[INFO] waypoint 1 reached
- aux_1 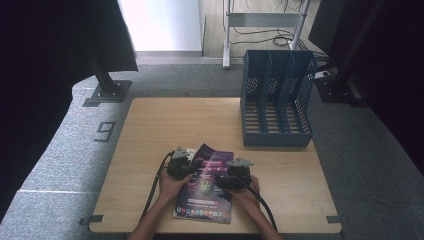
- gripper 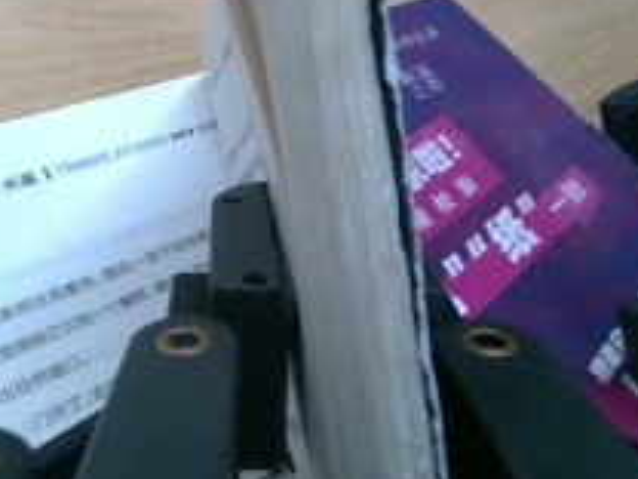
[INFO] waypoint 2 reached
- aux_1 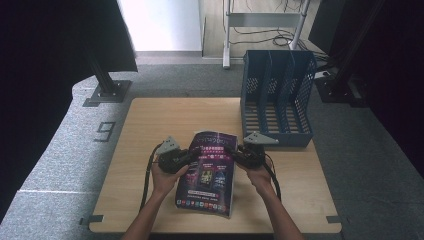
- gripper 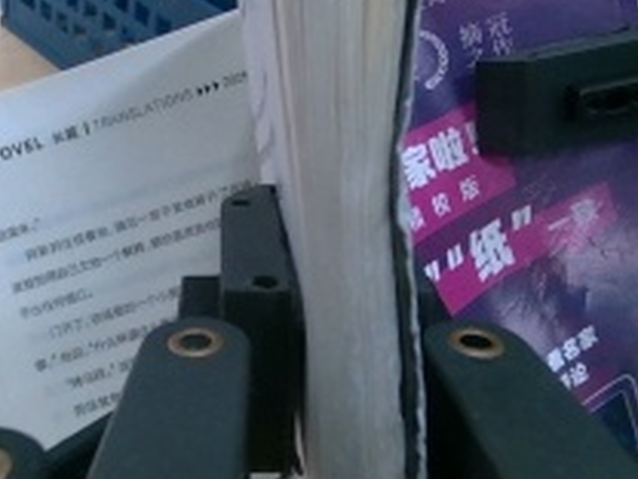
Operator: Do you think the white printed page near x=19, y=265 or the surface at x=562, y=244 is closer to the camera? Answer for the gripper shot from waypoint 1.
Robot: white printed page near x=19, y=265
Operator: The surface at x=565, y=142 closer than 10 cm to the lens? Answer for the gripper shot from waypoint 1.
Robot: no
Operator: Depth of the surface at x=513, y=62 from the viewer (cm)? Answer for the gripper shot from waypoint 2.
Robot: 15.5
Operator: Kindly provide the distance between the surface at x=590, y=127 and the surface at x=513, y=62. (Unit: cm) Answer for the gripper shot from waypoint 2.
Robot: 2.5
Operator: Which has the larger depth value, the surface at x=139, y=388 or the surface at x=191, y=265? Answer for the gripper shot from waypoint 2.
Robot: surface at x=191, y=265
